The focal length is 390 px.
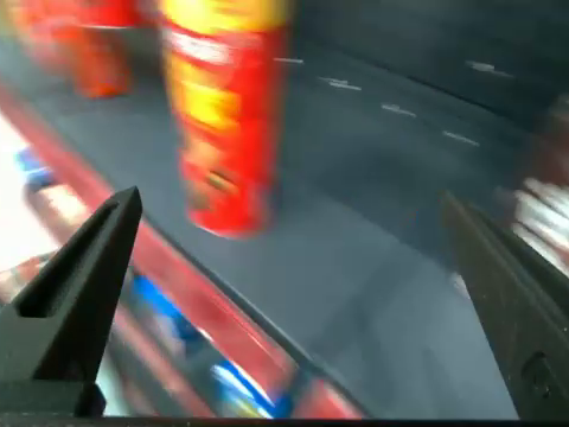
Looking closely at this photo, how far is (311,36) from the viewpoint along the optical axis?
47.1 cm

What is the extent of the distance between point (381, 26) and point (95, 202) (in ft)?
1.105

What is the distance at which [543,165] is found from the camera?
210 mm

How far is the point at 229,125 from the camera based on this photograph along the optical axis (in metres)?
0.247

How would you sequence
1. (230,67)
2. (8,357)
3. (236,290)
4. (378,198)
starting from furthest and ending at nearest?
(378,198) → (236,290) → (230,67) → (8,357)

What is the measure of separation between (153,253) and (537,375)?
29.5cm

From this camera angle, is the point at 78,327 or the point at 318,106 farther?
the point at 318,106

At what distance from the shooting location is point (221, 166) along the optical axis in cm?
27.2

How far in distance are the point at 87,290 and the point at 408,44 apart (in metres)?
0.401

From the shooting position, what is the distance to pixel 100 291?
8.9 cm

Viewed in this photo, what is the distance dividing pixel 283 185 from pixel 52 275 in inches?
11.63

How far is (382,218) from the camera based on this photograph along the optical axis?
35.2 cm

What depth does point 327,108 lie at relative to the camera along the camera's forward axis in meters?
0.464

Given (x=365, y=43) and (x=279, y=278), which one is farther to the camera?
(x=365, y=43)

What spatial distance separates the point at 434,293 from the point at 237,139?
0.187 m

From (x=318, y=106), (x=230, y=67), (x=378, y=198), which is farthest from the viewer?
(x=318, y=106)

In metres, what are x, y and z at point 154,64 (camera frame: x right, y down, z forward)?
(-0.169, -0.193, 0.497)

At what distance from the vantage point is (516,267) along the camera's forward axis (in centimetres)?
9.3

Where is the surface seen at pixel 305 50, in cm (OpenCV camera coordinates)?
(2.5, -20.4, 48.8)

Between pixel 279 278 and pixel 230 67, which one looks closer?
pixel 230 67

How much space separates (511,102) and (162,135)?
33.6cm

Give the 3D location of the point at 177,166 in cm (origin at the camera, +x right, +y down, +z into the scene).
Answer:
(-10.5, -4.6, 37.5)

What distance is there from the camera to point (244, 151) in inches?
10.48
